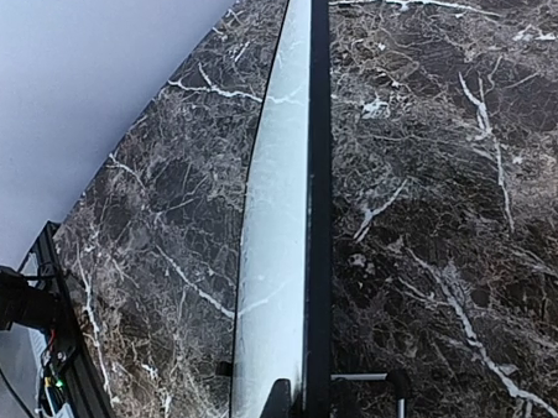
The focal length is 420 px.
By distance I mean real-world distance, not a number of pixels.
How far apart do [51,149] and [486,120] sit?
2.194ft

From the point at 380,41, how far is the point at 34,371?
0.697 meters

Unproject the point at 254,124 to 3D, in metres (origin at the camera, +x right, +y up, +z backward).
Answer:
(-0.030, 0.102, -0.505)

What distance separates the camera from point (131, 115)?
724mm

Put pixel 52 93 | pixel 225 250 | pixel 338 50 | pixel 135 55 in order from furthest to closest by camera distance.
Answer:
pixel 135 55, pixel 52 93, pixel 338 50, pixel 225 250

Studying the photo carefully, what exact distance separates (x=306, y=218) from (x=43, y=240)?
2.500 feet

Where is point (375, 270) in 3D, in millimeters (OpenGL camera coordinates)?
(80, -52, -345)

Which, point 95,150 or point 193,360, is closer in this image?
point 193,360

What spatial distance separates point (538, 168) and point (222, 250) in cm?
32.1

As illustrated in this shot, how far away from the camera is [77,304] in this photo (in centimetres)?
57.1

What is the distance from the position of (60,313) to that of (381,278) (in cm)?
49.1

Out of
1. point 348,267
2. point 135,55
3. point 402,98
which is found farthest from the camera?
point 135,55

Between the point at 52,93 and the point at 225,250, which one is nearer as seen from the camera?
the point at 225,250

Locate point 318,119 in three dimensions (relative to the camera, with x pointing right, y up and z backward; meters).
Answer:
(0.010, 0.023, -0.105)

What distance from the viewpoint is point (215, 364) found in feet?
1.304

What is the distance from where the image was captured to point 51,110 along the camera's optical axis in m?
0.632

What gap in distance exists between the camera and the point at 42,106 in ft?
2.037

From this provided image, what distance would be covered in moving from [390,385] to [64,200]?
0.660 meters

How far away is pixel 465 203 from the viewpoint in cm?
32.2

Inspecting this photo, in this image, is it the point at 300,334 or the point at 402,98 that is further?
the point at 402,98

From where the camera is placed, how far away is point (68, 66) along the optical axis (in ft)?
2.014

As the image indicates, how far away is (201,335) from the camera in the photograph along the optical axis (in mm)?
421

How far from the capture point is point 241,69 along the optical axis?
57.1 cm
